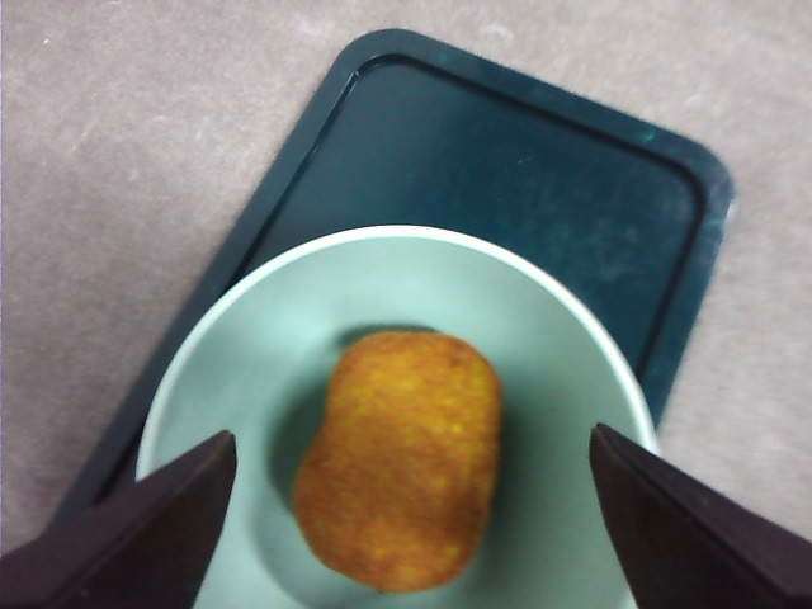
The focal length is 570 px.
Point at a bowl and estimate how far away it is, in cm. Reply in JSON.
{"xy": [255, 368], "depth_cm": 17.3}
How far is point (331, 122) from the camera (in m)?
0.233
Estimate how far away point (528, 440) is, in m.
0.176
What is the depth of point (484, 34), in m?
0.247
